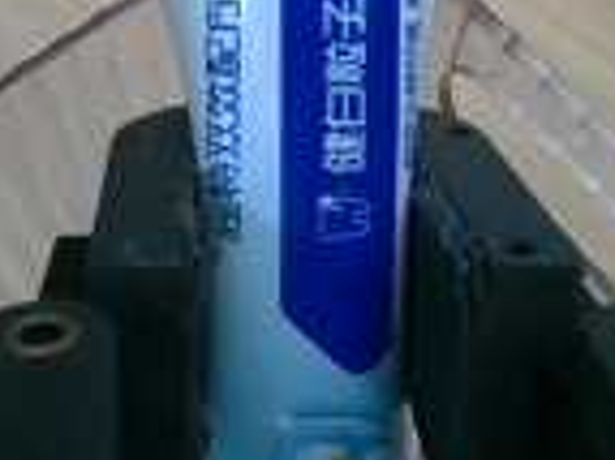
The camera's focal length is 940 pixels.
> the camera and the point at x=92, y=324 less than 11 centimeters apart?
Yes.
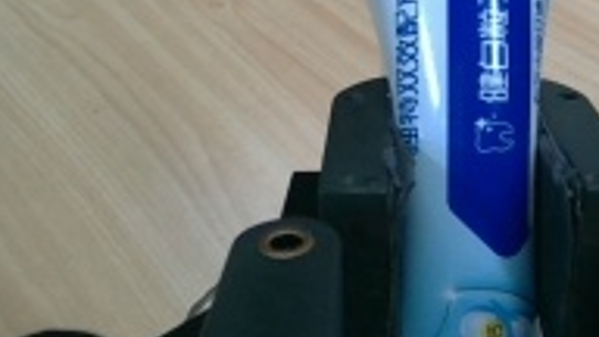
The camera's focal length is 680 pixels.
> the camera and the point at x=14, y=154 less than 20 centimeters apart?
No.
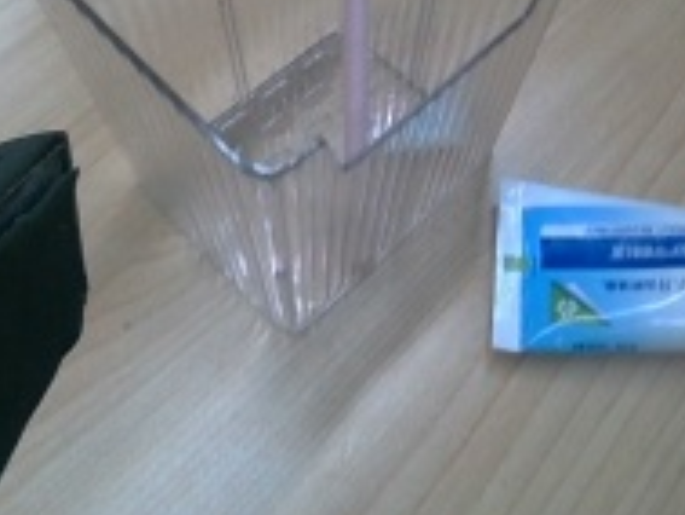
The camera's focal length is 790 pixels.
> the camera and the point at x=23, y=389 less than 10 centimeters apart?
Yes.
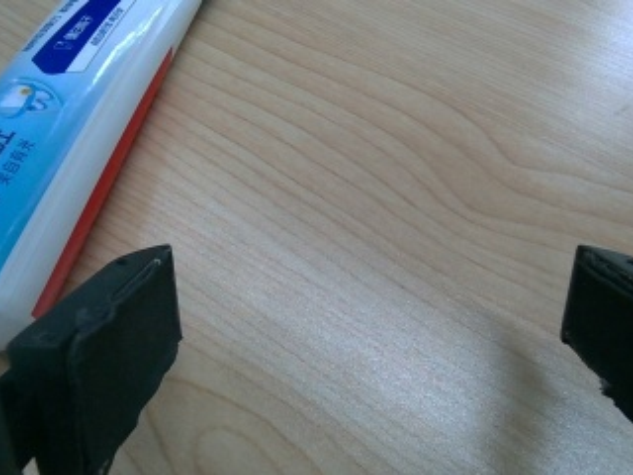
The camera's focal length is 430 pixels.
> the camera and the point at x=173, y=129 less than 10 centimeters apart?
No.
